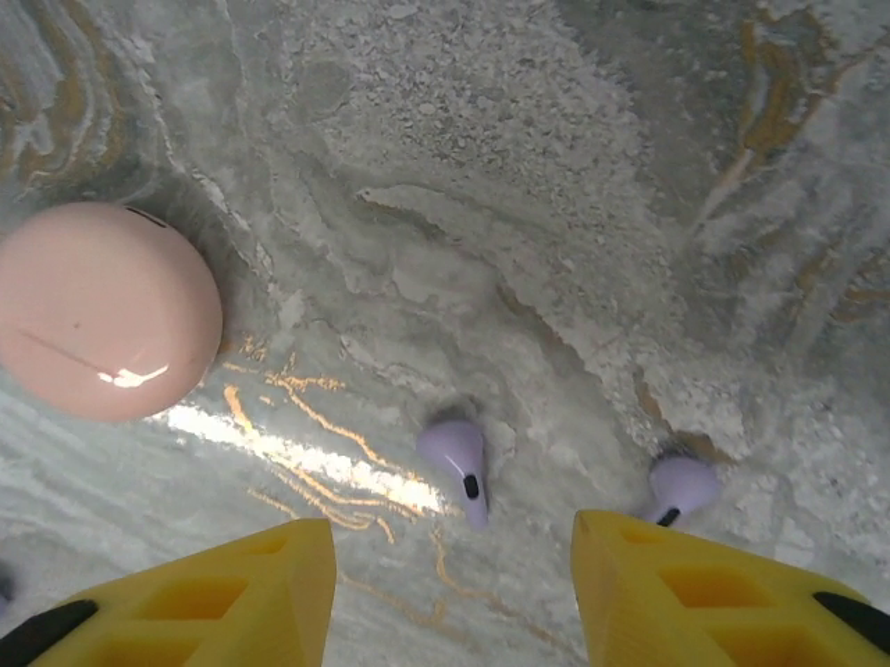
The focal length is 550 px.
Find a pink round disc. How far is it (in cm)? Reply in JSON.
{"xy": [104, 309], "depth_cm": 11.2}
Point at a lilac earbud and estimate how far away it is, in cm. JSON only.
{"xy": [456, 467], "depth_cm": 13.2}
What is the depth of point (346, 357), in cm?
13.6
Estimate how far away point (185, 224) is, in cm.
12.8
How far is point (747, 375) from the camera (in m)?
0.14
